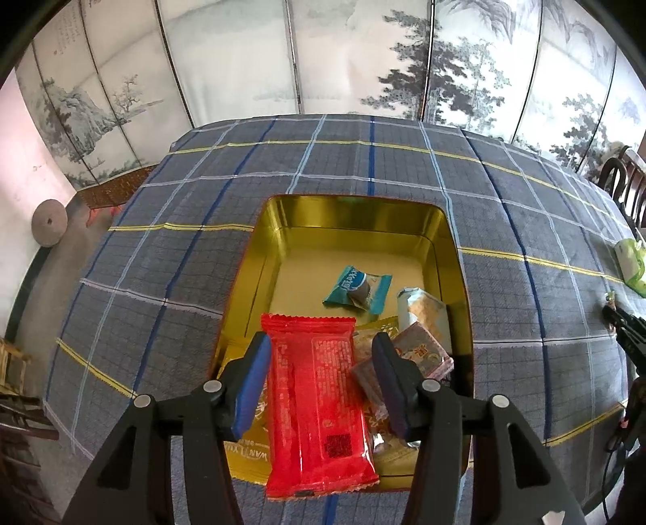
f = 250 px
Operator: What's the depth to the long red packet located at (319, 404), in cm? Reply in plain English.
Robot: 12.1 centimetres from the camera.
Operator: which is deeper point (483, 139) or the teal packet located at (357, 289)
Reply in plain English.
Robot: point (483, 139)
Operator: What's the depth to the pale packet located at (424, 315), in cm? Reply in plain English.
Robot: Close to 17.1 centimetres.
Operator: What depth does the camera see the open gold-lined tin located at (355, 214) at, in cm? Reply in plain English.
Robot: Somewhere near 24.6 centimetres.
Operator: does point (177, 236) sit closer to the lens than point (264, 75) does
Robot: Yes.
